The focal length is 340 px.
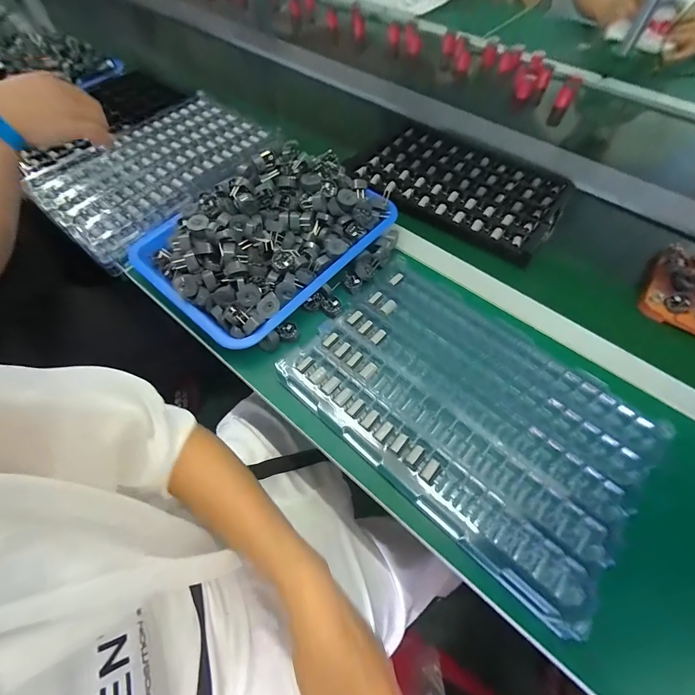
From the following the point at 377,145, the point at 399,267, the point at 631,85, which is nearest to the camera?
the point at 399,267

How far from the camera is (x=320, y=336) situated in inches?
16.54

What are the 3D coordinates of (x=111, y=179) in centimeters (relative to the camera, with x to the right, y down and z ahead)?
(-38.2, -27.2, 54.9)

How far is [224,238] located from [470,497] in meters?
0.405

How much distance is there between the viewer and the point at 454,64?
887 millimetres

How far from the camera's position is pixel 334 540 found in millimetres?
476

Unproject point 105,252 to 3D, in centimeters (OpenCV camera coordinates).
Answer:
(-34.8, -13.7, 48.8)

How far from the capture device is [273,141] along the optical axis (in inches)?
23.43

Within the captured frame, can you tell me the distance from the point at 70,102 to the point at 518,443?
651 millimetres

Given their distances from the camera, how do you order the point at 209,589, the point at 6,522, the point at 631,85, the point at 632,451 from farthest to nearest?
the point at 631,85 > the point at 632,451 > the point at 209,589 > the point at 6,522

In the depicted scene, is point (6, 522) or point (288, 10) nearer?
point (6, 522)

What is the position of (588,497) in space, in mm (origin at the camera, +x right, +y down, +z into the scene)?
(236, 147, 332)

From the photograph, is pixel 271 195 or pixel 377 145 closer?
pixel 271 195

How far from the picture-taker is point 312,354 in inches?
16.00

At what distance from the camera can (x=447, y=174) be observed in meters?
0.582

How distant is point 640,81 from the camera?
2.584ft

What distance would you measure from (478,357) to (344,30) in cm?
112.6

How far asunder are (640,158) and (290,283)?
137.0 centimetres

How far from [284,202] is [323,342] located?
22.8 cm

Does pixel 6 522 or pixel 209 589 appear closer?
pixel 6 522

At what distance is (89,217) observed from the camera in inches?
19.51

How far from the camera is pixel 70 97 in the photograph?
409 mm

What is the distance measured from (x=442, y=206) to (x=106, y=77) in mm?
789
